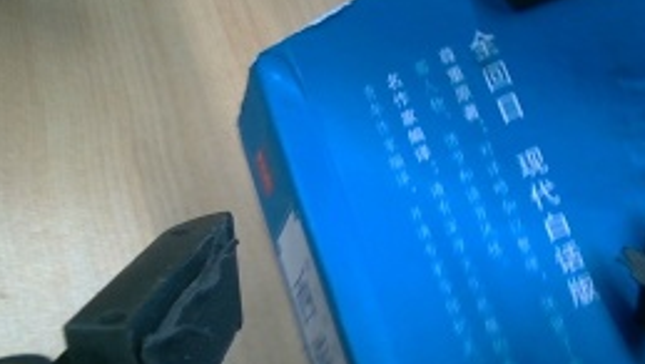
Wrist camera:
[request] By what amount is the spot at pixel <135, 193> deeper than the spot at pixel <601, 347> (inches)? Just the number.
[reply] 2.5
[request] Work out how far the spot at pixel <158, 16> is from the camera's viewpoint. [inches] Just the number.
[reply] 7.9
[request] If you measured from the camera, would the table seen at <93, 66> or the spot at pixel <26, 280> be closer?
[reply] spot at pixel <26, 280>
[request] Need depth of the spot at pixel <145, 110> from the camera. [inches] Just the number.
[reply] 6.9
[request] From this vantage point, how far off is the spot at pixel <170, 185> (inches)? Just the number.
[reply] 6.3
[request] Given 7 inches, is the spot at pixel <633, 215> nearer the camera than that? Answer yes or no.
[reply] yes
